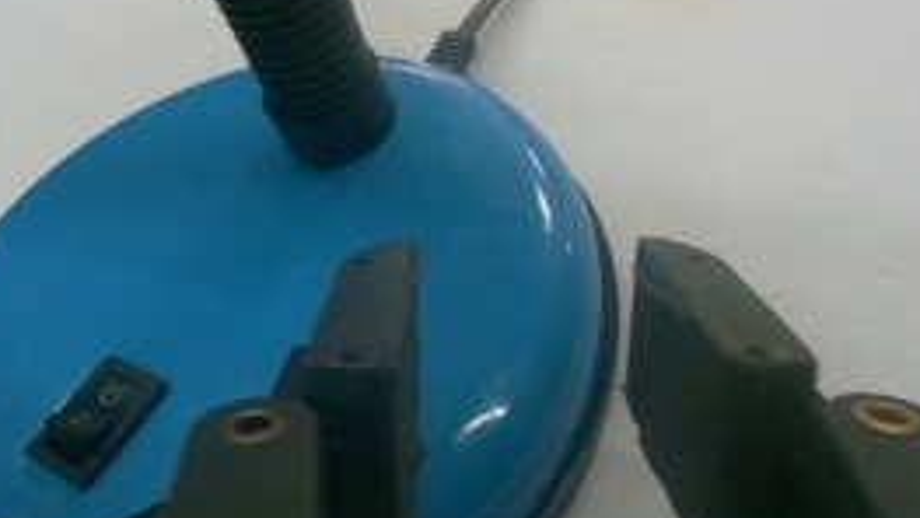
Q: Guess the length of the black rocker switch at (89,428).
Options: 0.019m | 0.039m
A: 0.019m
